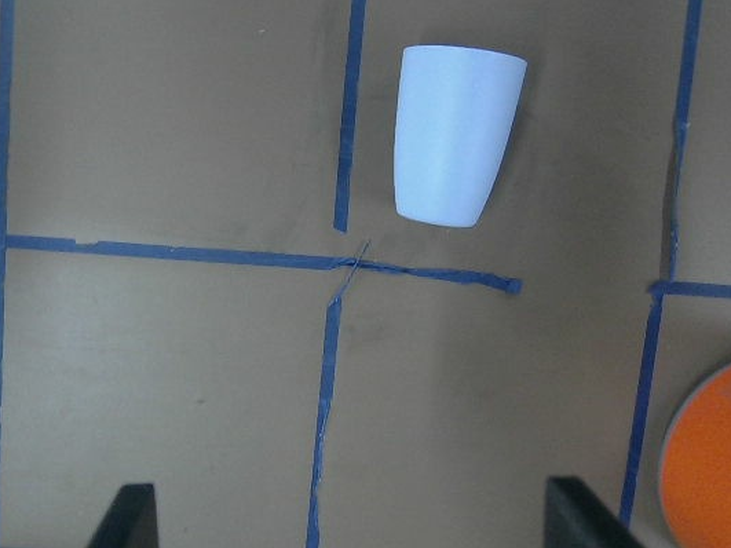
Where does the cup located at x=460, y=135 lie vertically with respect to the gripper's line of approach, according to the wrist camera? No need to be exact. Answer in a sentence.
Shift 4 in up to line up.

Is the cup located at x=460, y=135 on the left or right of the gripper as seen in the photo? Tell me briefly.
Going by the photo, right.

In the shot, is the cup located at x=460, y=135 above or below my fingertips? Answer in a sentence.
In the shot, the cup located at x=460, y=135 is above the fingertips.

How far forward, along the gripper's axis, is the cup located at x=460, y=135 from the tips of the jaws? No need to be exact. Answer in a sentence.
I'd say 10 in.

